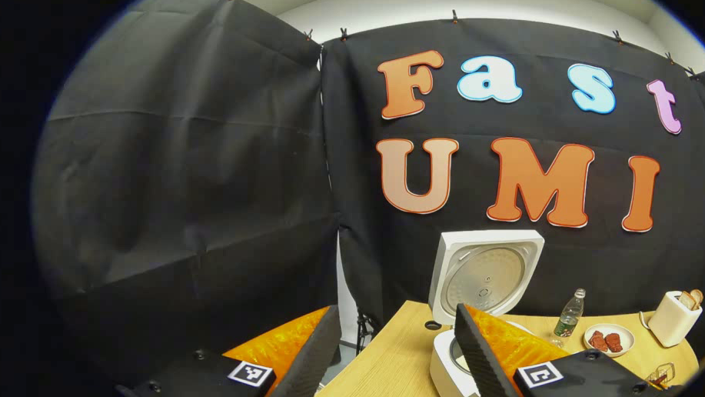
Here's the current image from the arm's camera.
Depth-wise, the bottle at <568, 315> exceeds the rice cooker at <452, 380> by 95 millimetres.
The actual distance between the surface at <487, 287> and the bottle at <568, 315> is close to 318 millimetres.
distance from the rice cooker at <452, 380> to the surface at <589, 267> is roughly 653 millimetres
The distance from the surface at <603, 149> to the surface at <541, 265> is 500 millimetres.
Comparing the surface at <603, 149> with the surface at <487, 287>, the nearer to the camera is the surface at <487, 287>.
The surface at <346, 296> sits 1083 millimetres from the camera.
